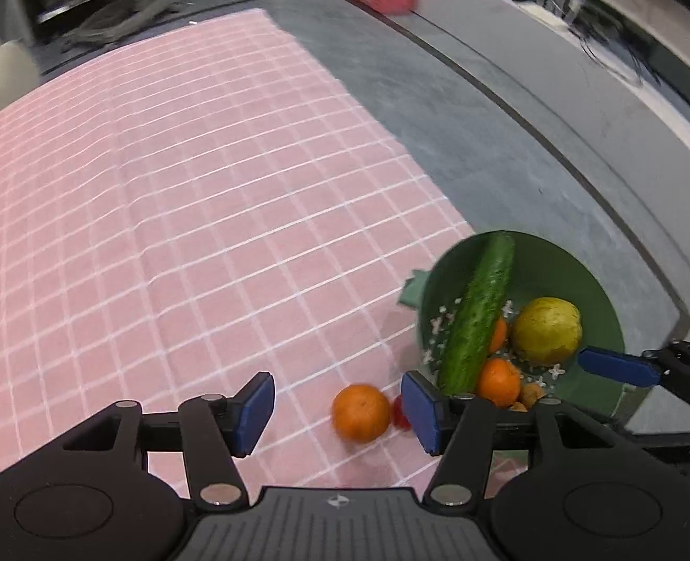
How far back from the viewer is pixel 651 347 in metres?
0.829

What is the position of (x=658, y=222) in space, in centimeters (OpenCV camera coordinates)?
(114.3, -21.7, 107.8)

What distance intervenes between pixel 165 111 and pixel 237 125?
0.129 meters

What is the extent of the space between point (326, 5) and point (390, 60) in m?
0.664

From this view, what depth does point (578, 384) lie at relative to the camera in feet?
1.018

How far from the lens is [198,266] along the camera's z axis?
0.374m

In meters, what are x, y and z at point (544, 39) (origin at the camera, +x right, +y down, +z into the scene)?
(0.775, -0.930, 1.161)

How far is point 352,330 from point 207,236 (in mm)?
181

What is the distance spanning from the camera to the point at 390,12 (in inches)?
63.47

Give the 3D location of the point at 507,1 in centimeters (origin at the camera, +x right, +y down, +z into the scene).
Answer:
(67.4, -114.4, 120.7)

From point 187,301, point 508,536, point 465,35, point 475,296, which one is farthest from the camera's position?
point 465,35

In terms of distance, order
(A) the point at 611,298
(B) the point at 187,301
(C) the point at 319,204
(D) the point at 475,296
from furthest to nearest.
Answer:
(A) the point at 611,298 → (C) the point at 319,204 → (B) the point at 187,301 → (D) the point at 475,296

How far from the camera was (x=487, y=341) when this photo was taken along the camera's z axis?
0.970 ft

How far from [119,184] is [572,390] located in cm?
55.5

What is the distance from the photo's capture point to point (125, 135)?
46.8 cm

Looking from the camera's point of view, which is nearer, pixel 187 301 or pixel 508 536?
pixel 508 536

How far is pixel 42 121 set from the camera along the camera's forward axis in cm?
49.1

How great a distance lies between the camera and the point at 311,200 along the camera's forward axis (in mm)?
427

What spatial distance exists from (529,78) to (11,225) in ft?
5.611

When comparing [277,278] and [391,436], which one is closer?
[391,436]

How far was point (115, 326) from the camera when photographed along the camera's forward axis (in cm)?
33.4

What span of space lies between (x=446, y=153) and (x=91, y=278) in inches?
39.72

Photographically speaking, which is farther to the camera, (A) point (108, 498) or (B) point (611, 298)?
(B) point (611, 298)
